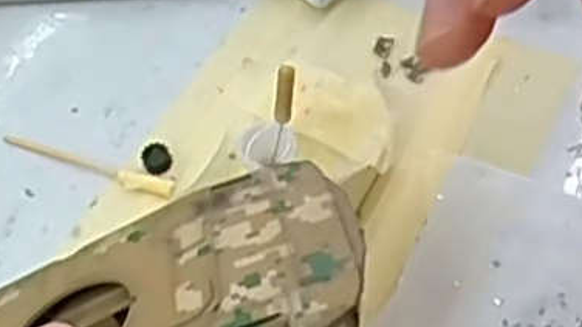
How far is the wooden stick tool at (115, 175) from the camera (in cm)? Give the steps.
Edge pixels: (5, 142), (174, 188)
Actual size parallel to the image plane ≈ 5.4 cm
Size in the image = √((174 - 5)² + (188 - 142)²) = 175 px
Focal length ≈ 910 px
Depth = focal length × actual size / size in the image = 910 × 5.4 / 175 = 28.1 cm
